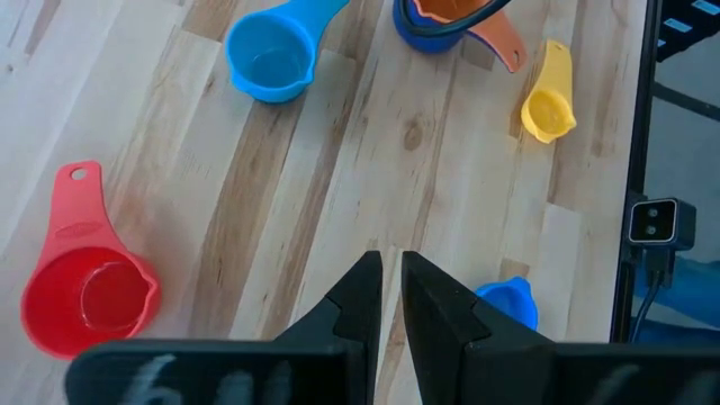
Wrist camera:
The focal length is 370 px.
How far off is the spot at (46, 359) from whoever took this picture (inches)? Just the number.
10.7
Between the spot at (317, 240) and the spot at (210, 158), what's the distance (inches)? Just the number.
4.7
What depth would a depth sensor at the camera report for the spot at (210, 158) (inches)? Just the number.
12.6
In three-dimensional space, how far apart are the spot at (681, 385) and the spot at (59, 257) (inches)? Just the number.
12.4
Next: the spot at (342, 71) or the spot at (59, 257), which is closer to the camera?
spot at (59, 257)
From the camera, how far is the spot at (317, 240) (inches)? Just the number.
12.9
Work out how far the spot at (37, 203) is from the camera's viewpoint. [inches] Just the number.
11.3
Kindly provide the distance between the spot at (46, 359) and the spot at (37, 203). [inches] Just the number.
4.8
